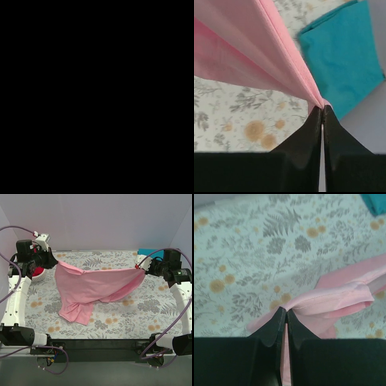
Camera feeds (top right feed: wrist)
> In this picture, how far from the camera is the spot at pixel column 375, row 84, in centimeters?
61.8 cm
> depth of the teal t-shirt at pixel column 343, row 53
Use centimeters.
52.6 cm
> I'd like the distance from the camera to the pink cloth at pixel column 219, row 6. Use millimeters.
114 mm
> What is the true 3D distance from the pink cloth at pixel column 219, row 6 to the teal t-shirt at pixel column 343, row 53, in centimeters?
44.2 cm
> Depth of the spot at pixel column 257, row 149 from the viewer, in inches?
19.0 in
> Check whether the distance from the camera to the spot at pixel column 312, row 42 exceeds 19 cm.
yes
